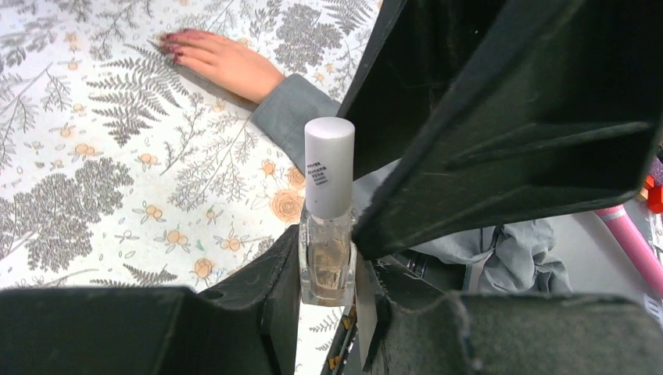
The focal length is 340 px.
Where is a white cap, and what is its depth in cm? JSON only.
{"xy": [327, 130], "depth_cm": 10.0}
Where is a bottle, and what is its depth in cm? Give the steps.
Position in the image: (327, 250)
Opposite edges: (302, 211), (353, 211)
Size in the image = 353 - 302 = 51 px
Real size ≈ 1.7 cm
Depth = focal length × real size / size in the image = 340 × 1.7 / 51 = 11.3 cm
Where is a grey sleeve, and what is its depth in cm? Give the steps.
Position in the image: (295, 103)
Opposite edges: (276, 144), (316, 88)
Size in the image = √((316 - 276)² + (144 - 88)²) = 69 px
Real size ≈ 8.4 cm
Depth = focal length × real size / size in the image = 340 × 8.4 / 69 = 41.4 cm
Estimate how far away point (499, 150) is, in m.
0.09
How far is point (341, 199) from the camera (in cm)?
11.0
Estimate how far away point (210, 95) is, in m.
0.42
